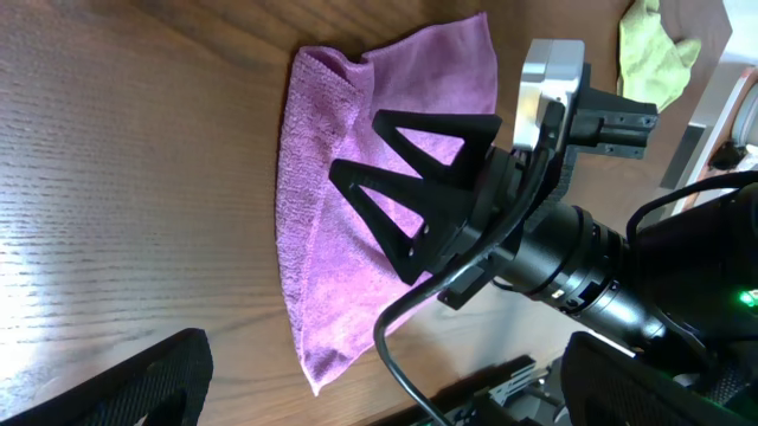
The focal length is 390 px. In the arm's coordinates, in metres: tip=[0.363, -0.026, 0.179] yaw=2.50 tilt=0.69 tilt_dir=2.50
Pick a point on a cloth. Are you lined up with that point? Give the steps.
Cloth: pixel (430, 75)
Where the gripper would land if lowered straight down: (174, 158)
Error right in the picture ≈ 0.207 m
Error up in the picture ≈ 0.034 m
Picture right, in the arm's axes = (cos(yaw), sin(yaw)) = (cos(2.50), sin(2.50)) = (-0.801, 0.598)
Picture up, in the arm's axes = (-sin(yaw), cos(yaw)) = (-0.598, -0.801)
Move = error right × picture right + error up × picture up = 0.207 × (-0.801, 0.598) + 0.034 × (-0.598, -0.801) = (-0.186, 0.097) m
New position = tip + move = (0.363, -0.026) + (-0.186, 0.097) = (0.177, 0.071) m
Length of the move = √((-0.186)² + 0.097²) = 0.210 m
Lined up (within 0.02 m)? 0.210 ≥ 0.02, so no
